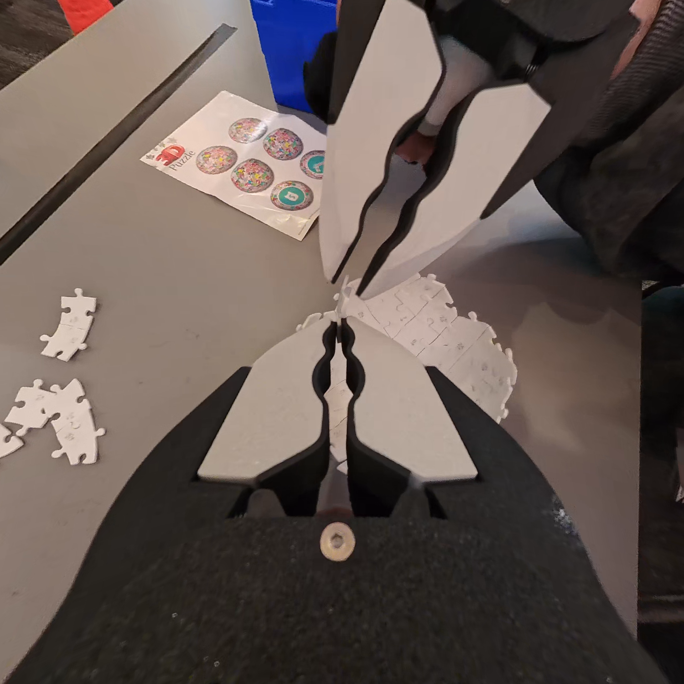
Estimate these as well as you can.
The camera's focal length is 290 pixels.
Query: Can you tell if the surface at x=32, y=142 is closer to the camera than the surface at x=540, y=88?
Result: No.
Query: does the surface at x=150, y=250 sit closer to the lens than the surface at x=420, y=103 does
Result: No.
Query: What's the range from the camera to the surface at x=338, y=251 in centimetres? Round it.
Result: 12 centimetres.
Query: Let me check the distance from the surface at x=351, y=167 to the surface at x=540, y=88. (in centimetres) Round it.
Result: 7 centimetres.
Query: For the log: distance between the surface at x=150, y=250 and the surface at x=338, y=251 in centimetres? Round it.
Result: 25 centimetres.
Query: Estimate the distance from the camera to the surface at x=384, y=390. (in centimetres) Round it.
Result: 9 centimetres.
Query: Where along the depth axis is the surface at x=351, y=167, counting from the camera in centimetres? Round it.
Result: 11 centimetres.
